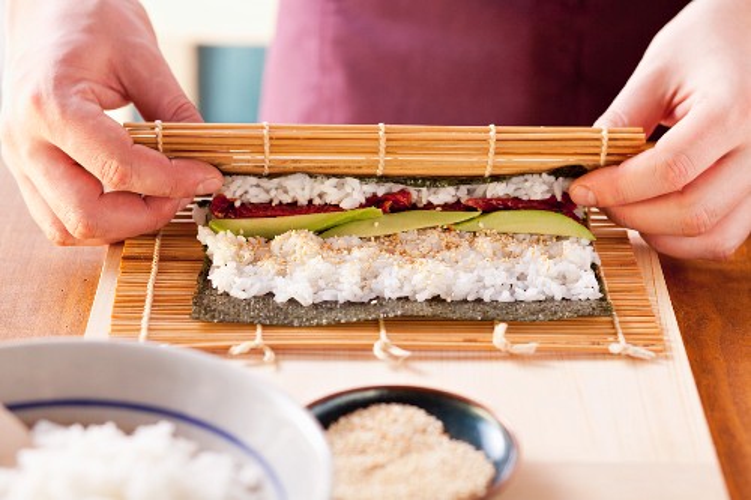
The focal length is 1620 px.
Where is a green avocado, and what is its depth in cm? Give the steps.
Position in the image: (292, 222)
Edge pixels: (212, 228), (382, 213)
Span in the image = sqrt((382 - 212)^2 + (228 - 213)^2) = 171 px
True span ≈ 8.7 cm
Depth = focal length * true span / span in the image = 1620 * 8.7 / 171 = 82.4 cm
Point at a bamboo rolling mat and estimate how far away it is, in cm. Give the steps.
Position in the image: (367, 334)
Edge pixels: (114, 298), (655, 320)
Span in the image = sqrt((655 - 114)^2 + (320 - 298)^2) = 541 px
True span ≈ 26.0 cm
Depth = focal length * true span / span in the image = 1620 * 26.0 / 541 = 77.9 cm
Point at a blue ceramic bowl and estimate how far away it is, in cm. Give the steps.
Position in the image: (442, 409)
Edge pixels: (311, 403), (517, 446)
Span in the image = sqrt((517 - 311)^2 + (446 - 403)^2) = 210 px
True span ≈ 8.6 cm
Depth = focal length * true span / span in the image = 1620 * 8.6 / 210 = 66.3 cm
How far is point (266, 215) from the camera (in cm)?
83.0
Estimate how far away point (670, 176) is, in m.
0.815
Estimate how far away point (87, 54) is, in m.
0.856
